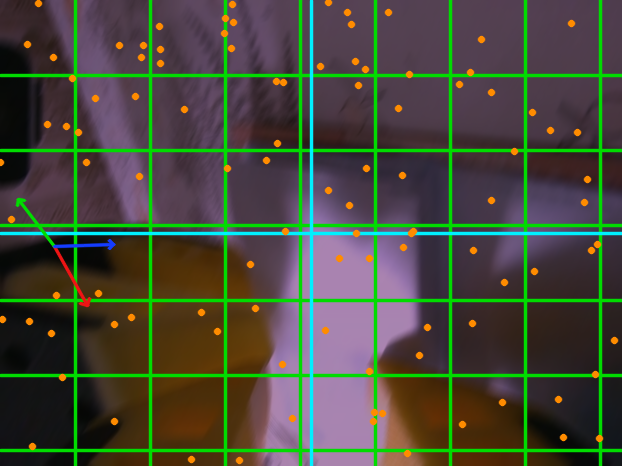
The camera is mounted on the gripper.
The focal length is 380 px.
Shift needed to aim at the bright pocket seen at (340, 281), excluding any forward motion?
right: 0.6 centimeters, up: 2.0 centimeters

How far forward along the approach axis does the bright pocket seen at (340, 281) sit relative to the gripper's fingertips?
1.2 centimeters

